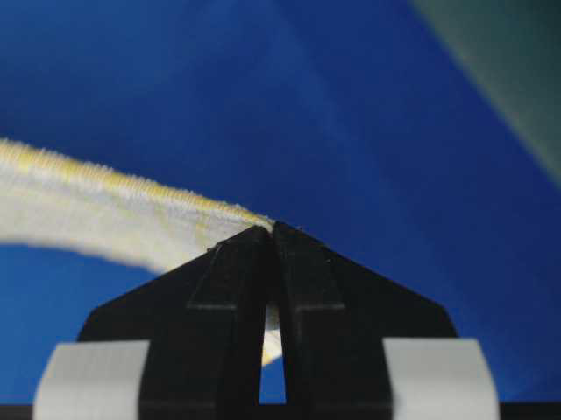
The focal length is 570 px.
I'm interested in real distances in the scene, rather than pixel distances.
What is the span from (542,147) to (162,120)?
0.233 m

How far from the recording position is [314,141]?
0.349 meters

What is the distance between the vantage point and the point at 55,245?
318mm

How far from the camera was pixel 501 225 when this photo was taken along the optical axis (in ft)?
1.059

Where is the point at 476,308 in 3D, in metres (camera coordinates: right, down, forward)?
(0.107, 0.048, 0.305)

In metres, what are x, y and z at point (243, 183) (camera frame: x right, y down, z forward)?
(-0.020, -0.021, 0.340)

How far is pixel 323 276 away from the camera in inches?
4.01

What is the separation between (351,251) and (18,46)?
0.868 ft

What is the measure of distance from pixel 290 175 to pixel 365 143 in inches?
1.97

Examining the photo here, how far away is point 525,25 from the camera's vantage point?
377 mm

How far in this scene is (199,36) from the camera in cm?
38.4

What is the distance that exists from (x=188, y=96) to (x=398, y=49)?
0.461 ft

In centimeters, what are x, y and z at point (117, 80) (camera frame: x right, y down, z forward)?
(-10.4, -9.0, 37.2)

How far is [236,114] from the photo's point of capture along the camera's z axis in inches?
14.13

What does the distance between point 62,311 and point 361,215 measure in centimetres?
17.4

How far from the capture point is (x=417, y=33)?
0.378 m

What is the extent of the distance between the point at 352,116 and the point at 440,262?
10.6 cm

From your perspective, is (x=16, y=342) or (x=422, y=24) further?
(x=422, y=24)

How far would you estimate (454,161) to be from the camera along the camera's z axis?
340mm
